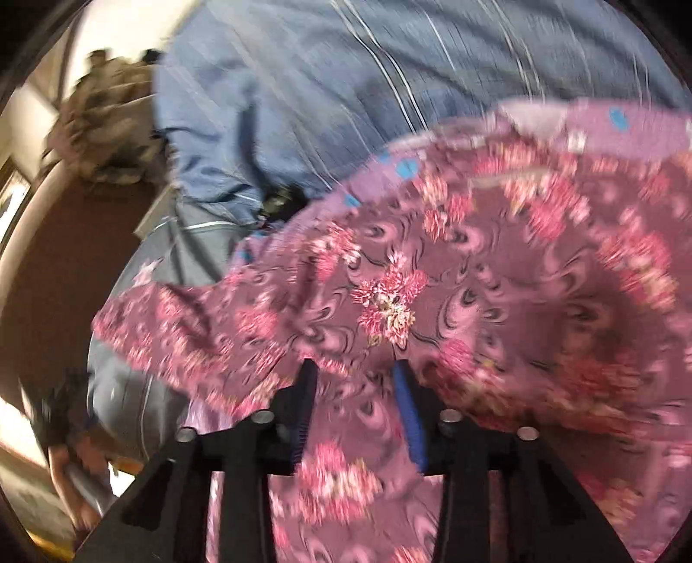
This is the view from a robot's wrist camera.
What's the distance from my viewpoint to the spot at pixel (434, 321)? 13.7 cm
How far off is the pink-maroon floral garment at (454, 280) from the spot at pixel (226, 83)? 41.7 cm
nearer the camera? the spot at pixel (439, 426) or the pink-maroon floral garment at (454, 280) the spot at pixel (439, 426)
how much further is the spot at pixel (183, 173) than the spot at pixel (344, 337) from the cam 23.8 cm
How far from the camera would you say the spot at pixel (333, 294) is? 19.2 cm
